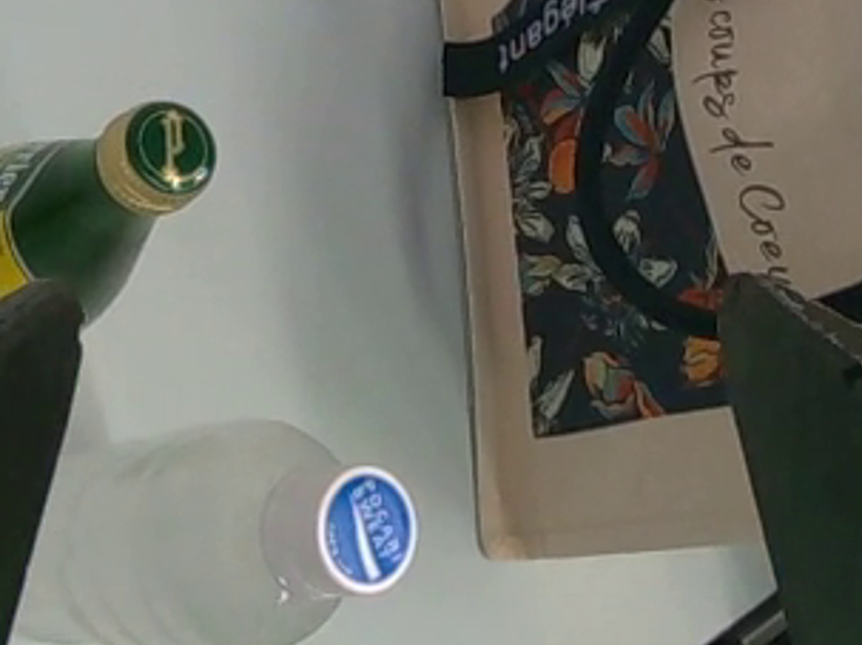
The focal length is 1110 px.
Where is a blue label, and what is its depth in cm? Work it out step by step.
Pixel: (371, 524)
Endpoints: (369, 473), (369, 586)
Span in the image = 586 - 473 = 113 px
Real span: about 2.6 cm
Distance from the camera = focal length * real span / span in the image = 1110 * 2.6 / 113 = 25.5 cm
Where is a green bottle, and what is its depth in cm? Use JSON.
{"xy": [66, 211], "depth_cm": 30.9}
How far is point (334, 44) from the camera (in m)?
0.570
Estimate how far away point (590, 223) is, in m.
0.455
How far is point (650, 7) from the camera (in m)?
0.465
